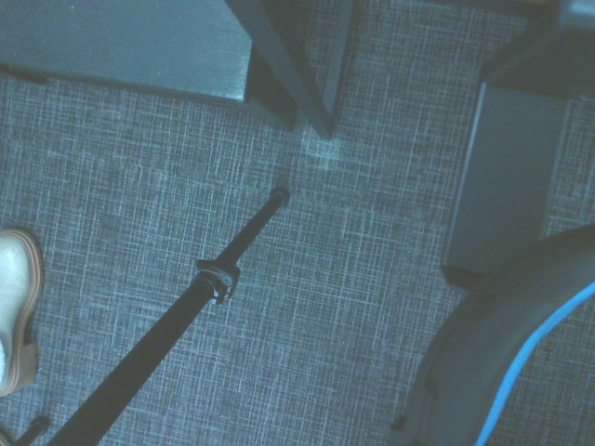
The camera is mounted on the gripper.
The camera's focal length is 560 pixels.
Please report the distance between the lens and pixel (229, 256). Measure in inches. about 25 inches
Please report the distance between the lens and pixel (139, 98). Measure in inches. about 38 inches
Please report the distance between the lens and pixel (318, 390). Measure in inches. about 38 inches
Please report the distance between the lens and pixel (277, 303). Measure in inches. about 38 inches
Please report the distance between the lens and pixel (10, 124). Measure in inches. about 39 inches
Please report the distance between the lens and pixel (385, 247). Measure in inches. about 37 inches
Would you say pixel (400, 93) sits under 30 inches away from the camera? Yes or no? no
